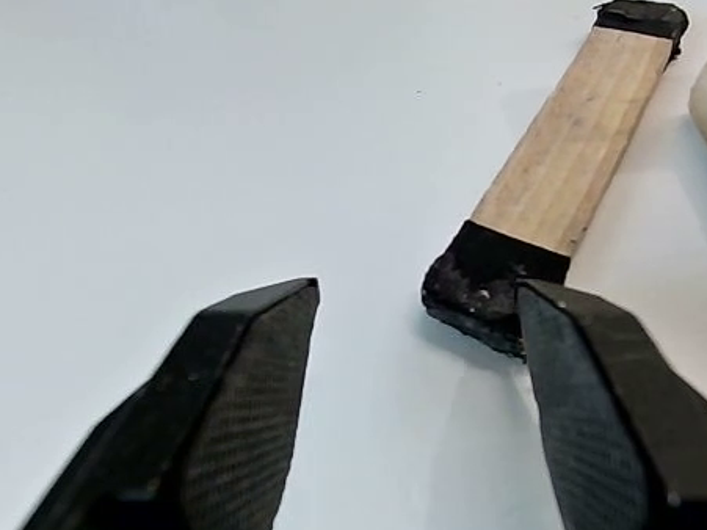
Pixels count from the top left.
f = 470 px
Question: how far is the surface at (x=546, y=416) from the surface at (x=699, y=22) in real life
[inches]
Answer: 7 inches

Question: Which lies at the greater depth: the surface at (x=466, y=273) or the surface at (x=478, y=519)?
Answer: The surface at (x=466, y=273)

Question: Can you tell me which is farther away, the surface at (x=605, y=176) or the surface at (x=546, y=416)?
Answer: The surface at (x=605, y=176)

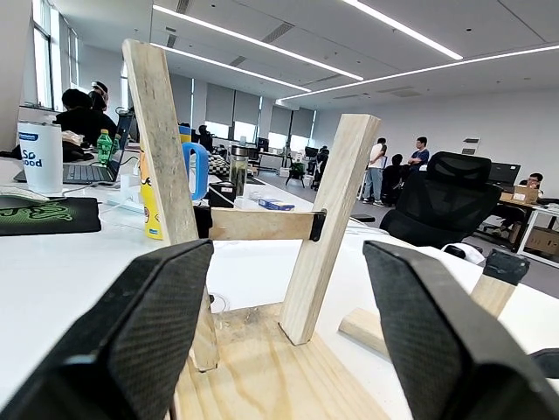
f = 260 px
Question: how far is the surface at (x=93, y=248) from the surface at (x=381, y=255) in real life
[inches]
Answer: 19 inches

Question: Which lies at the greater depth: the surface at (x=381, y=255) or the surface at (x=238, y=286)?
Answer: The surface at (x=238, y=286)

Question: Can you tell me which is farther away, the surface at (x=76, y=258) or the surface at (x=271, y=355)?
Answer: The surface at (x=76, y=258)

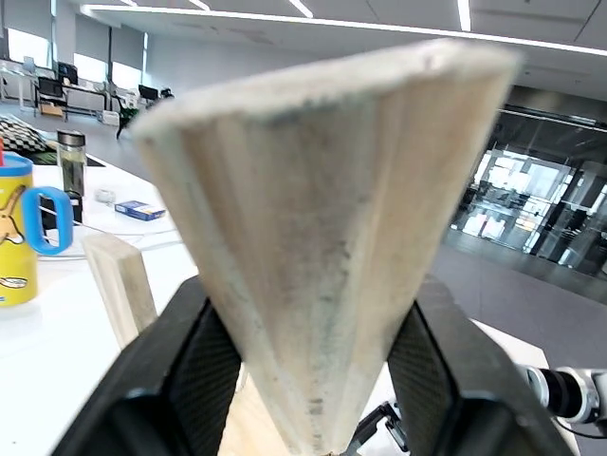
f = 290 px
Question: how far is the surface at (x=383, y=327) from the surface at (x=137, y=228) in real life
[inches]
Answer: 32 inches

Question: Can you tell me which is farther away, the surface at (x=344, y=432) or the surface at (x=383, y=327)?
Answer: The surface at (x=344, y=432)

